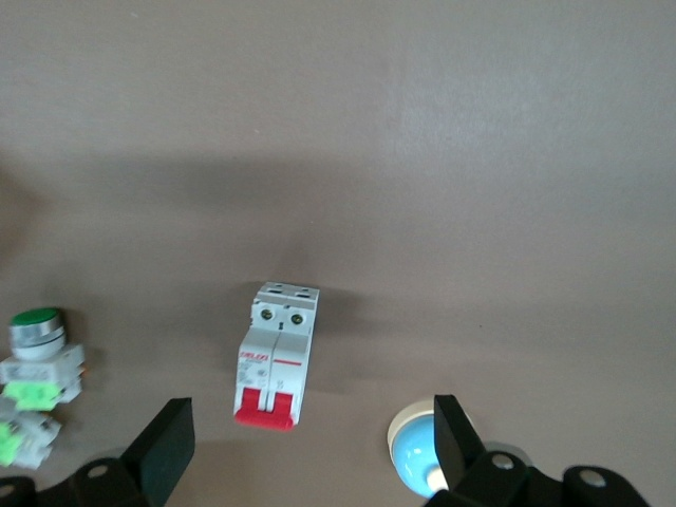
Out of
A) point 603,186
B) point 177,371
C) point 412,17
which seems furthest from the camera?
point 177,371

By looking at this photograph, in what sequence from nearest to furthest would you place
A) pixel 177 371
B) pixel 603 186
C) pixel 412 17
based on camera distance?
pixel 412 17
pixel 603 186
pixel 177 371

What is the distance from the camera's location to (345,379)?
0.295m

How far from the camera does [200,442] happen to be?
315mm

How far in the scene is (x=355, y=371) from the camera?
11.53 inches

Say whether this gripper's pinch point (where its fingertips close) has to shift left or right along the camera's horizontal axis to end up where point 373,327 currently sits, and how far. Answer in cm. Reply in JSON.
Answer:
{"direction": "right", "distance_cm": 3.4}

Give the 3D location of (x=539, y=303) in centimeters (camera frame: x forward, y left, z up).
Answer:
(27.4, -13.4, -3.3)

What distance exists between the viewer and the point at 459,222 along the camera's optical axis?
262 mm

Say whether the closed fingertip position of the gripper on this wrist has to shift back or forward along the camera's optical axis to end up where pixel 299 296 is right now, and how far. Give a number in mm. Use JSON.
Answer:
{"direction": "forward", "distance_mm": 93}

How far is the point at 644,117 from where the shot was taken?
24.2 centimetres

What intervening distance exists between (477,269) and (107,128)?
0.836ft

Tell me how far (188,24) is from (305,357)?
0.673 ft

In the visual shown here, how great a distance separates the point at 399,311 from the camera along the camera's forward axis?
0.279 meters

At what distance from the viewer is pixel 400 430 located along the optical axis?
28.7cm

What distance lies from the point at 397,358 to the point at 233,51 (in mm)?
225

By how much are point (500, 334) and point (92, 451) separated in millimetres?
326

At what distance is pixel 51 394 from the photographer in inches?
10.83

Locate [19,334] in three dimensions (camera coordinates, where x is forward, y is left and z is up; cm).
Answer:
(26.6, 21.1, -5.2)

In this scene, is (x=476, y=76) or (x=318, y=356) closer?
(x=476, y=76)

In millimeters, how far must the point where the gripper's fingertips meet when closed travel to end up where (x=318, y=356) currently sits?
128

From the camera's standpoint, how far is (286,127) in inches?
9.88

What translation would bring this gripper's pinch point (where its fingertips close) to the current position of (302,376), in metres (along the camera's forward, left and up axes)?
(0.065, 0.010, -0.008)

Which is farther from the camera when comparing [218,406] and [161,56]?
[218,406]

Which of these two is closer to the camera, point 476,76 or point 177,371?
point 476,76

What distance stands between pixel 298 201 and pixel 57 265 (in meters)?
0.176

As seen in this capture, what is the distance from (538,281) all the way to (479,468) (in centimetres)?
19.7

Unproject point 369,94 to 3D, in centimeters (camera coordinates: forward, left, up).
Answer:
(24.4, -1.7, 9.6)
